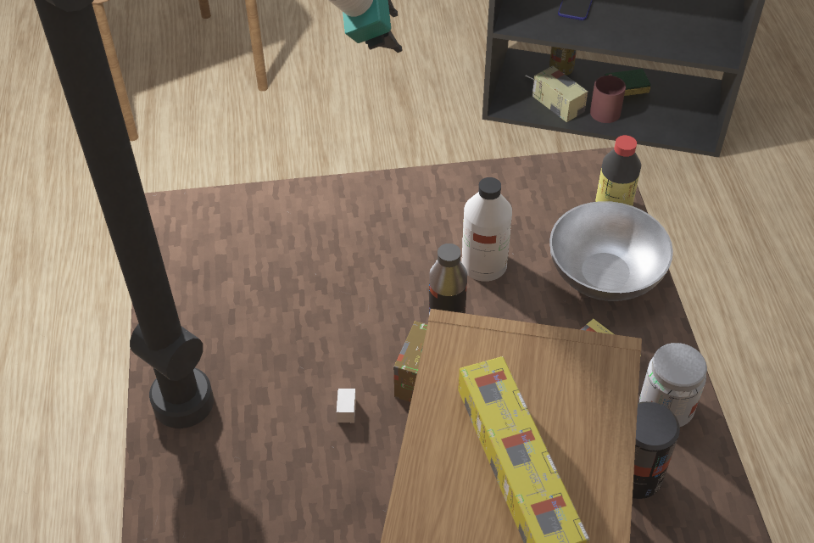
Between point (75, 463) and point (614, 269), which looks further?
point (75, 463)

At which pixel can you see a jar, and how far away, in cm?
(676, 380), 131.5 cm

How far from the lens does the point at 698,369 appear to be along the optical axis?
4.347 feet

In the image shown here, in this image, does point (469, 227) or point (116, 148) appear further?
point (469, 227)

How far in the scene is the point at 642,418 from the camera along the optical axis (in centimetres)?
125.2

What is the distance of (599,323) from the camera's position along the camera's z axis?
146.3 centimetres

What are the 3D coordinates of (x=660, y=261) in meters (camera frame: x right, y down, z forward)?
(0.358, -0.014, 1.525)

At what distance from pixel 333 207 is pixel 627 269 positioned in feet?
1.47

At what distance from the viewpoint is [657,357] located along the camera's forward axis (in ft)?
4.39

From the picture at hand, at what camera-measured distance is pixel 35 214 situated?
267.2cm

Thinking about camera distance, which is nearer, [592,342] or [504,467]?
[504,467]

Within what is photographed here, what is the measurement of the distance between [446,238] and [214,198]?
0.36m

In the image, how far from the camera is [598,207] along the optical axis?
1567 millimetres

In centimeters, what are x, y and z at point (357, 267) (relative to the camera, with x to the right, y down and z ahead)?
(-7.2, -0.6, 156.3)

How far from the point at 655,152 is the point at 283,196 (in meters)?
1.42

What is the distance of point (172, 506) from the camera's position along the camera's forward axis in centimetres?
132.0

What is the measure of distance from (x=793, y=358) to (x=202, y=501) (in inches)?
59.94

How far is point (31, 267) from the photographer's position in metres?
2.56

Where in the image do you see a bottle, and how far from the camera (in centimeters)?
[448, 281], 140.0 centimeters
